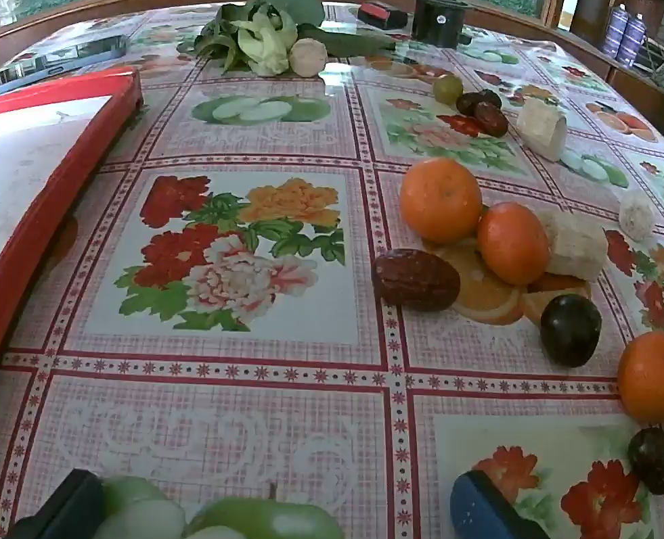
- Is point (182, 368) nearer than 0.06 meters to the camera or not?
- no
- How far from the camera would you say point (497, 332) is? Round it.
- 0.15 meters
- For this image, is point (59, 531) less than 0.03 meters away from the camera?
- no
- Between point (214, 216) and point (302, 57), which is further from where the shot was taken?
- point (302, 57)
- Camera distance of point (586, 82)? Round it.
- 0.43 meters
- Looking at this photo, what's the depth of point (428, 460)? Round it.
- 0.11 meters
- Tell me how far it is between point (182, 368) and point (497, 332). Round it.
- 0.11 meters
